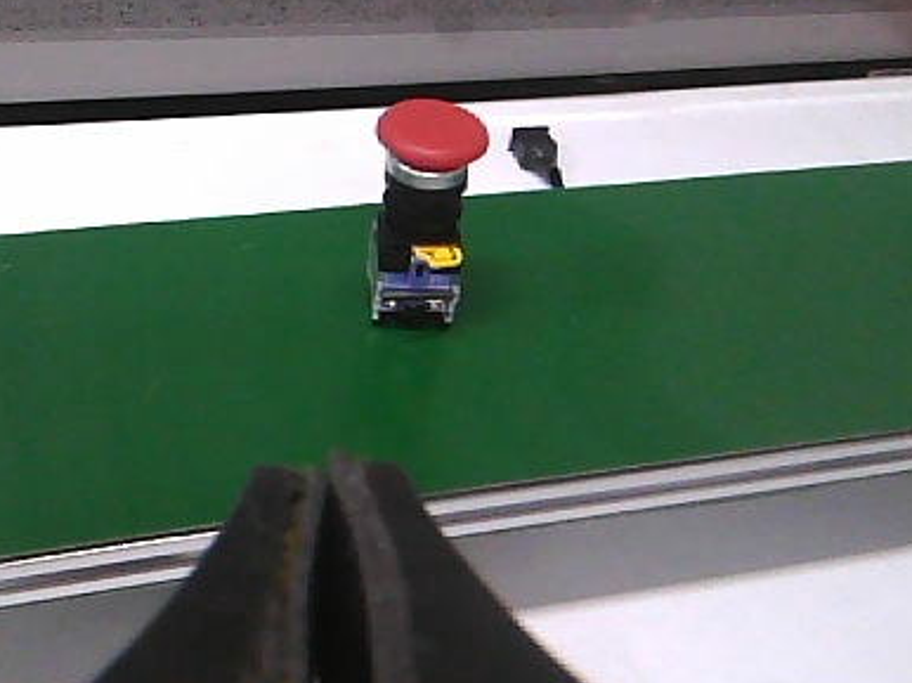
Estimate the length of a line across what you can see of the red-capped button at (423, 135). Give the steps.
Real span ~ 3.6 cm
Edge pixels: (379, 135), (487, 135)
Span in the image = 487 - 379 = 108 px
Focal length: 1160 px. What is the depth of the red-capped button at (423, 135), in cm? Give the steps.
Depth = focal length * real span / span in the image = 1160 * 3.6 / 108 = 38.7 cm
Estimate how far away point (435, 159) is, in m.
0.372
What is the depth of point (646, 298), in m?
0.441
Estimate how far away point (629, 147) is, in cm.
65.2
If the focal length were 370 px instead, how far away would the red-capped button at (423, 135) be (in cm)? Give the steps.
Depth = focal length * real span / span in the image = 370 * 3.6 / 108 = 12.3 cm
